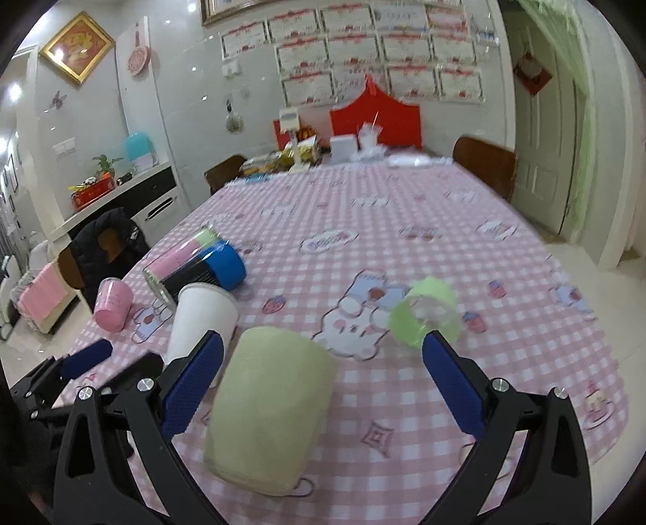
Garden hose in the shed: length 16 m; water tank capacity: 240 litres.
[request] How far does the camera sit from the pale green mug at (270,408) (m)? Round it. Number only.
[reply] 0.13
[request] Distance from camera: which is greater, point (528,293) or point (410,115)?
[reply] point (410,115)
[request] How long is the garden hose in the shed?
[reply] The garden hose in the shed is 16 m long.
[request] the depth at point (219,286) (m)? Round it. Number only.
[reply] 0.30
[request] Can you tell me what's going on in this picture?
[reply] Two black gripper jaws reach towards several cups on a table with a checked cartoon-print cloth, in a room with papers displayed on the wall.
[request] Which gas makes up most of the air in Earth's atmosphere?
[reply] Nitrogen
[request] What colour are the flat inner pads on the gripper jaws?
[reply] Dark blue
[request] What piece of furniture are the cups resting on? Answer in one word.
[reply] Table
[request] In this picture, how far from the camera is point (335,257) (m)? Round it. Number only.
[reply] 0.36
